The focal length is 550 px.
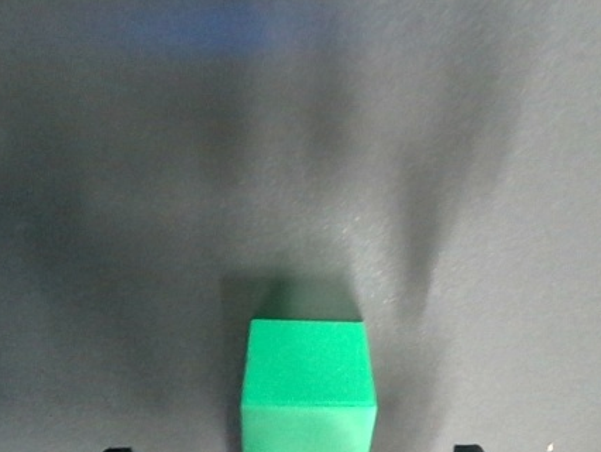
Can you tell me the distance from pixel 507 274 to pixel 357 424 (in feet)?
0.21

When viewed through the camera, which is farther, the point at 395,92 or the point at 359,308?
the point at 359,308

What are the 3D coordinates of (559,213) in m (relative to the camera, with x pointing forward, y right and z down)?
(0.146, 0.071, -0.003)

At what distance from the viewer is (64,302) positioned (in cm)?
15.9

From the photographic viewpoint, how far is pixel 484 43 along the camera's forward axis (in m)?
0.12

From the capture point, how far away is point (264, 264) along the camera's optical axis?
154mm

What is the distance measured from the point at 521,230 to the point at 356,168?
5.1 centimetres

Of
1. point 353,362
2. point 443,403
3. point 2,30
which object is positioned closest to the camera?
point 2,30

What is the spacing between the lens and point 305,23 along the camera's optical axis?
0.400ft

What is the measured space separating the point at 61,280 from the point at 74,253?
10 millimetres

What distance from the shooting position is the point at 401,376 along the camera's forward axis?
0.18 meters

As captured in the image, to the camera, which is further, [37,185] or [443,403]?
[443,403]

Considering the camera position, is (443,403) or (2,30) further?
(443,403)

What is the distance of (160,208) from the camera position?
14.4 centimetres

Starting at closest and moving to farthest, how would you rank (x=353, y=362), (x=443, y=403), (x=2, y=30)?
(x=2, y=30) < (x=353, y=362) < (x=443, y=403)

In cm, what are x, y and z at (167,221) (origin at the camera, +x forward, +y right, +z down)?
(14.6, -3.5, -0.1)

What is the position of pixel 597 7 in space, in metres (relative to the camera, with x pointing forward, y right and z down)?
(0.120, 0.065, -0.048)

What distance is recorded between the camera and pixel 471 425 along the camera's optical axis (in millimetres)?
190

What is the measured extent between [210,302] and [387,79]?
0.08 meters

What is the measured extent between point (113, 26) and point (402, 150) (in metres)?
0.07

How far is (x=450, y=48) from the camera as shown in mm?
125

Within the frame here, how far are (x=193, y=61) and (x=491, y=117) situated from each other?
71 mm

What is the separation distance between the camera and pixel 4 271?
0.502 feet
